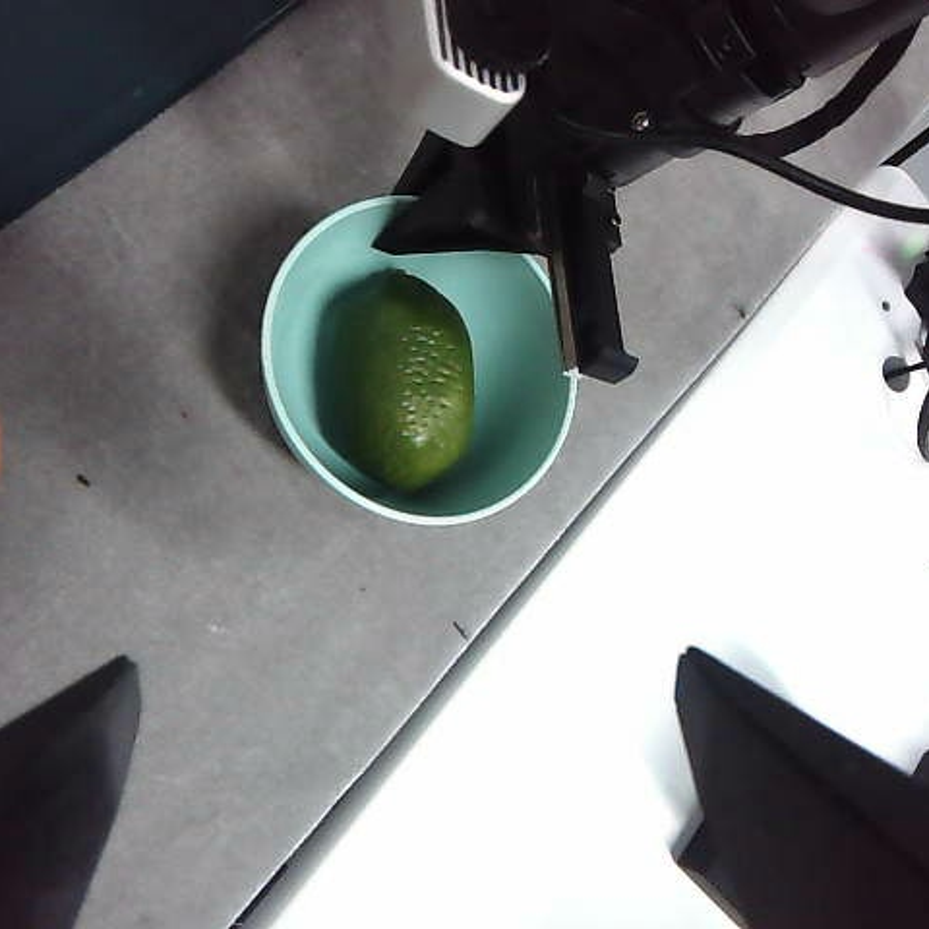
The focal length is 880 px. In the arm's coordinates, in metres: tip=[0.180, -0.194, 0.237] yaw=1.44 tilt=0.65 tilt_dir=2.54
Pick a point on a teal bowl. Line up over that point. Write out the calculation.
Teal bowl: pixel (277, 357)
Where the gripper would land: (220, 663)
Error right in the picture ≈ 0.011 m
Error up in the picture ≈ 0.107 m
Picture right, in the arm's axes = (cos(yaw), sin(yaw)) = (cos(1.44), sin(1.44)) = (0.130, 0.991)
Picture up, in the arm's axes = (-sin(yaw), cos(yaw)) = (-0.991, 0.130)
Move = error right × picture right + error up × picture up = 0.011 × (0.130, 0.991) + 0.107 × (-0.991, 0.130) = (-0.105, 0.025) m
Goal = tip + move = (0.180, -0.194) + (-0.105, 0.025) = (0.075, -0.169) m
Distance to move = √((-0.105)² + 0.025²) = 0.108 m
Lined up before the move (within 0.02 m)? 0.108 ≥ 0.02, so no
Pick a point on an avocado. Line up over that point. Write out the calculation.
Avocado: pixel (407, 378)
Where the gripper would land: (220, 663)
Error right in the picture ≈ 0.055 m
Error up in the picture ≈ 0.100 m
Picture right, in the arm's axes = (cos(yaw), sin(yaw)) = (cos(1.44), sin(1.44)) = (0.130, 0.991)
Picture up, in the arm's axes = (-sin(yaw), cos(yaw)) = (-0.991, 0.130)
Move = error right × picture right + error up × picture up = 0.055 × (0.130, 0.991) + 0.100 × (-0.991, 0.130) = (-0.092, 0.068) m
Goal = tip + move = (0.180, -0.194) + (-0.092, 0.068) = (0.088, -0.126) m
Distance to move = √((-0.092)² + 0.068²) = 0.114 m
Lined up before the move (within 0.02 m)? 0.114 ≥ 0.02, so no
